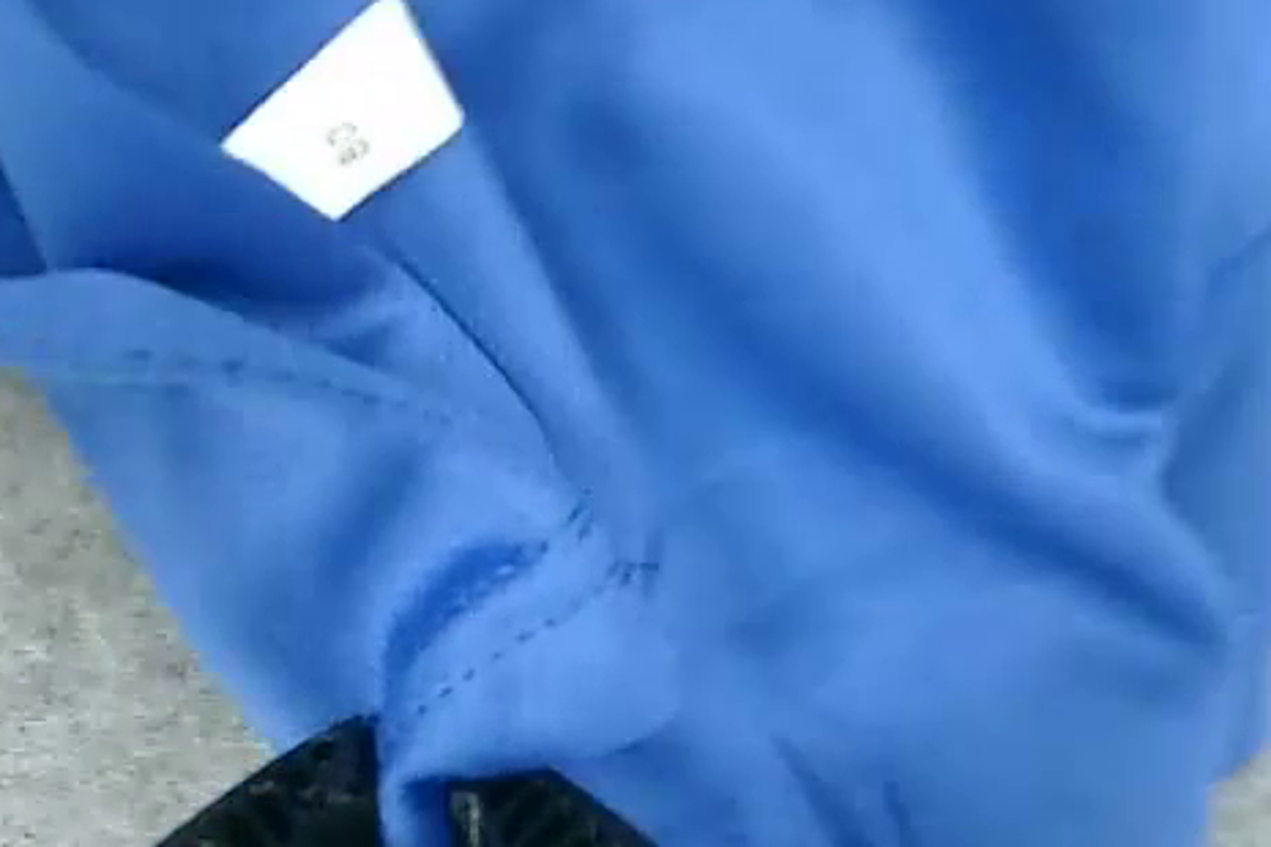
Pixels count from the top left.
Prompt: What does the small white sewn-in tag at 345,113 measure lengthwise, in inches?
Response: 0.8in

